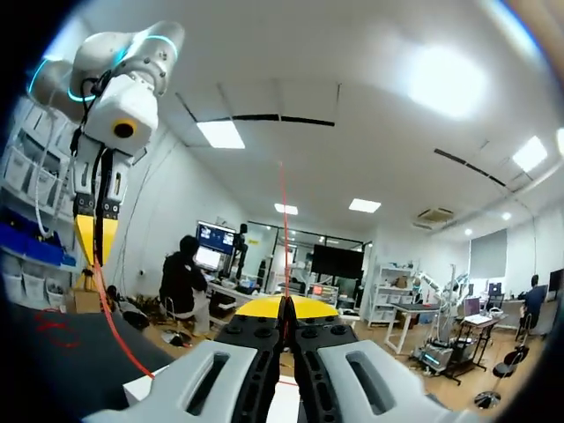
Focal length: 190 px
| the point at (420, 308) camera depth | 2.02 meters |
| farther from lens, the point at (369, 113) or the point at (161, 134) | the point at (161, 134) |
| the point at (138, 242) observed depth | 2.01 meters |
| distance camera to the point at (238, 89) | 1.51 meters |
| closer to viewer the point at (224, 297) vs the point at (422, 125) | the point at (422, 125) |
